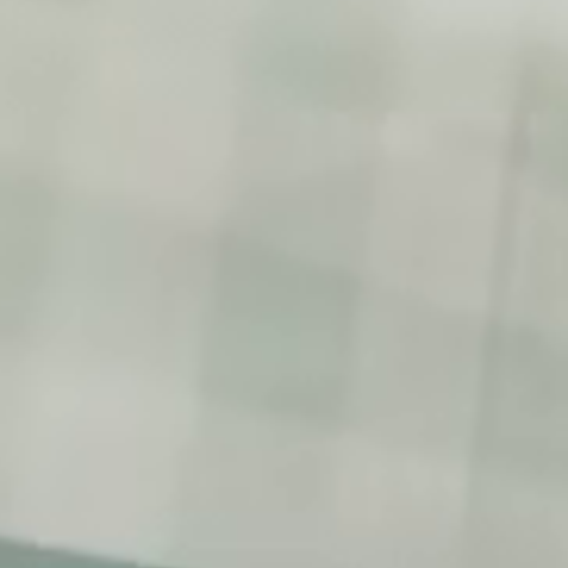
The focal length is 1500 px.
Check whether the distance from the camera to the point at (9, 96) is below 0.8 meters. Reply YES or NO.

YES

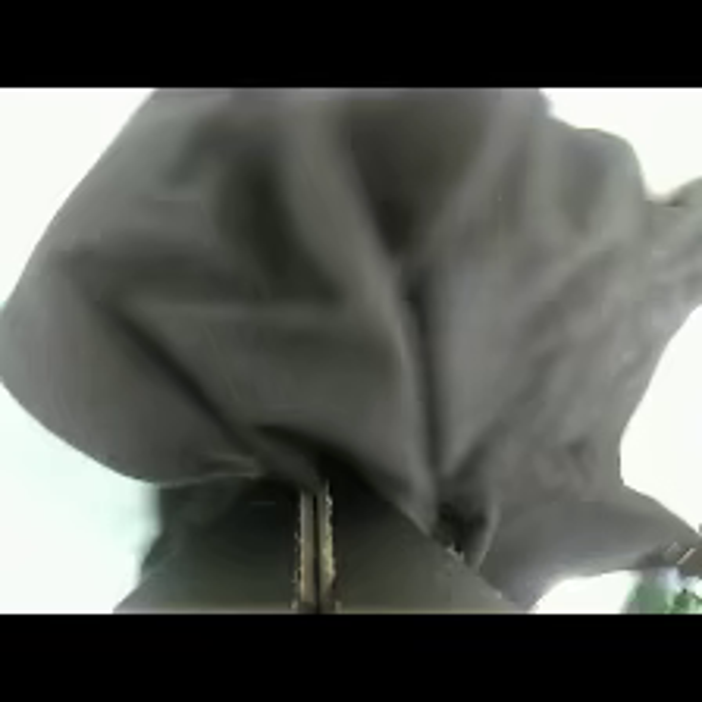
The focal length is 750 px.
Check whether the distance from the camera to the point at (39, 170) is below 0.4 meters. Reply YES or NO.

YES

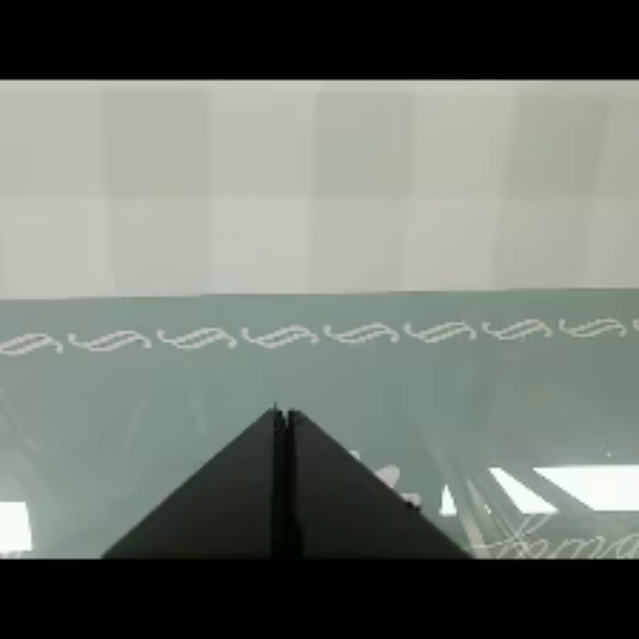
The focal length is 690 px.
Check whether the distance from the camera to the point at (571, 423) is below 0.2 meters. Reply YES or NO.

NO

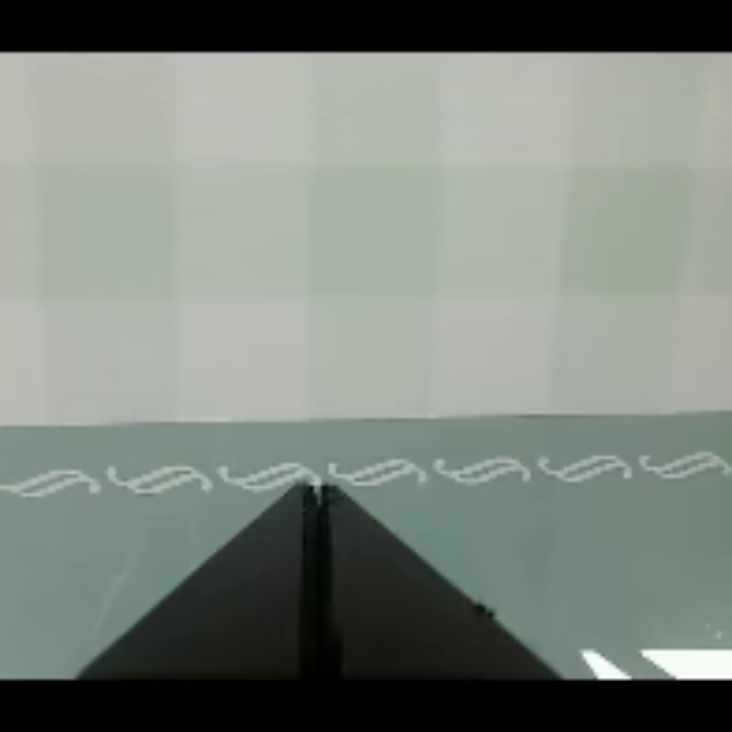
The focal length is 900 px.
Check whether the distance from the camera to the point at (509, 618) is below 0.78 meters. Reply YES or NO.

YES

